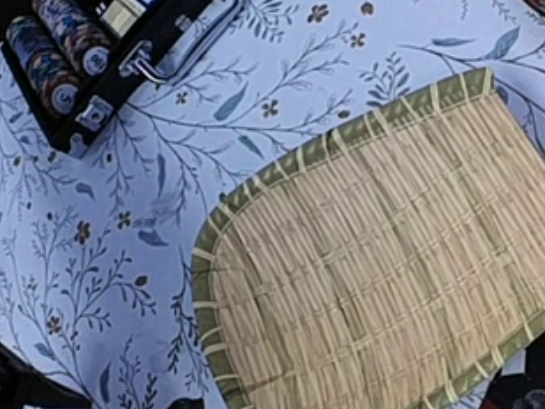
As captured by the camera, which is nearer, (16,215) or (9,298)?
(9,298)

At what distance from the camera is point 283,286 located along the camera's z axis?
34.5 centimetres

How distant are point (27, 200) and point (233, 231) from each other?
0.262 metres

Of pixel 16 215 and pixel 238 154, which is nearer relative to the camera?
pixel 238 154

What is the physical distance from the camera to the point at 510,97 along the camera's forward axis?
0.320m

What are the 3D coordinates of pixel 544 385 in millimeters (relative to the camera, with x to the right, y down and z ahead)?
(127, 91, 261)

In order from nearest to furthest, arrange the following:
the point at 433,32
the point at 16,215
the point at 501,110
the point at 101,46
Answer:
the point at 501,110 < the point at 433,32 < the point at 101,46 < the point at 16,215

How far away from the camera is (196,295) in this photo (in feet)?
1.128

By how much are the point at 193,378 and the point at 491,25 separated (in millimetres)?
288

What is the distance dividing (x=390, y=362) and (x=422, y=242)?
0.065 m

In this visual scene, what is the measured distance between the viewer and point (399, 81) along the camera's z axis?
1.189ft

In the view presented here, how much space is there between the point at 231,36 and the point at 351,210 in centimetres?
19.4

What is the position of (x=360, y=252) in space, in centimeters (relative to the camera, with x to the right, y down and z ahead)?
(4.8, 2.7, 33.0)

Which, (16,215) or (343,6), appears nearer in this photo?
(343,6)

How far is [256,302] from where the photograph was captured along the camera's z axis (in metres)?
0.345

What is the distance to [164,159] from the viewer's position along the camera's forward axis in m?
0.445

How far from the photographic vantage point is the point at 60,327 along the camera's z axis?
17.49 inches

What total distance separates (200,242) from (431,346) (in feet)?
0.476

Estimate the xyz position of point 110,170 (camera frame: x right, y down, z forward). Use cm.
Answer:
(-13.0, -2.5, 47.3)

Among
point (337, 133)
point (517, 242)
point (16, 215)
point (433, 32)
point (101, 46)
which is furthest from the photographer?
point (16, 215)

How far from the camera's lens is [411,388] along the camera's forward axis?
274mm

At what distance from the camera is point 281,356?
1.073ft

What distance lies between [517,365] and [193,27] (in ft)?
1.181
